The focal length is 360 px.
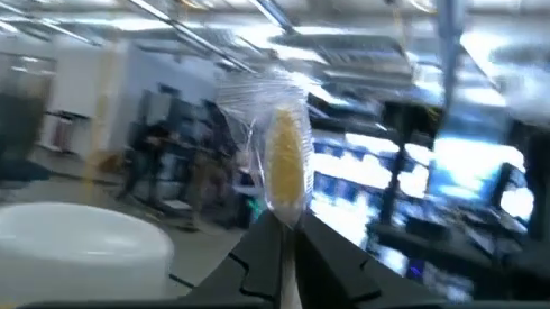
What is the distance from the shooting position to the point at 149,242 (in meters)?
0.217

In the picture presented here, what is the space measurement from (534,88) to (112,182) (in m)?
4.985

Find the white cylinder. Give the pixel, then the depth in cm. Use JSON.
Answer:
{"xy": [60, 236], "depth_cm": 18.6}

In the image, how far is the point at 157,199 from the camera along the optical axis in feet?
14.882

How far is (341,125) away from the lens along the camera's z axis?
15.867ft

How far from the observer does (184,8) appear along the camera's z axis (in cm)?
440.3

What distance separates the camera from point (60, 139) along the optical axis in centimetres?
458.6

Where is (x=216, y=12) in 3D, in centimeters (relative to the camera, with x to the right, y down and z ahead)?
(-73.2, -174.2, 445.4)

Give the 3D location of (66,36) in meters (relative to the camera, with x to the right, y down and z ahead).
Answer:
(-2.803, -1.588, 4.711)

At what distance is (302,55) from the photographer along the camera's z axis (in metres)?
4.765

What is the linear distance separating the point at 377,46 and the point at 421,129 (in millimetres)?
3326

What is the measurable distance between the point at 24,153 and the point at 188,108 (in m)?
2.226

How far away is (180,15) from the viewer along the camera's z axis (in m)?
4.373

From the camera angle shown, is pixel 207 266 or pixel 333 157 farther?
pixel 333 157

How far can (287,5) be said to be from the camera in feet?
13.068

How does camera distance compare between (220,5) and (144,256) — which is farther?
(220,5)

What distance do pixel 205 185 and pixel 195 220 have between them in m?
0.531

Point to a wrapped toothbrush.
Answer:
(283, 156)

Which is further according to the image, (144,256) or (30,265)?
(144,256)
